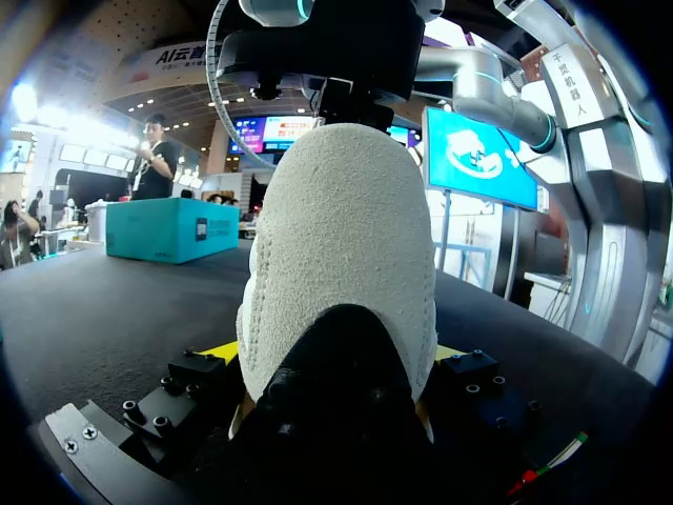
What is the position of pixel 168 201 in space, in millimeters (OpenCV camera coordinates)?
(-342, -115, 355)

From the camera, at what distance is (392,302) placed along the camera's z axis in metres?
0.060

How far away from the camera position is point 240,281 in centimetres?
33.4

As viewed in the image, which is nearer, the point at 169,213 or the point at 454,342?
the point at 454,342

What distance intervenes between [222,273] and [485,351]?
409 millimetres

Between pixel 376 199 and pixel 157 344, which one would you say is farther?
pixel 157 344

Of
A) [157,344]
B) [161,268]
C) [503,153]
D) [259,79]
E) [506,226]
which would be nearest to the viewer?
[259,79]

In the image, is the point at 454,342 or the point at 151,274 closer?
the point at 454,342

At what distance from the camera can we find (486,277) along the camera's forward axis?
1999 mm

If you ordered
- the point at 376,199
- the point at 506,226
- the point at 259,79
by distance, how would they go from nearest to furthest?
the point at 376,199 → the point at 259,79 → the point at 506,226

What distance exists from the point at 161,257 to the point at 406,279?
50.6 centimetres

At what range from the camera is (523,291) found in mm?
1460

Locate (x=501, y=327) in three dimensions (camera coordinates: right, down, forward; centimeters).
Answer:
(20.6, 8.7, 21.0)

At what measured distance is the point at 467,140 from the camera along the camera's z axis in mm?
1297

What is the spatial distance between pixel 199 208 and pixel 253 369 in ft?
1.677

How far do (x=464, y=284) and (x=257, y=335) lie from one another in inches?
19.15

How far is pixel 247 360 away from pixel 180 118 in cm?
864.6

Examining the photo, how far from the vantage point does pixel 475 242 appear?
3.140 m

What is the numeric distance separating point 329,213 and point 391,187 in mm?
20

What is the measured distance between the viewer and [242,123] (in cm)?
615.2

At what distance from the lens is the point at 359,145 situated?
0.196 ft

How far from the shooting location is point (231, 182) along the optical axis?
18.272 feet

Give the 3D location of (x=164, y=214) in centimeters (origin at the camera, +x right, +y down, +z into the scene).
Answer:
(-35.6, -9.0, 35.9)
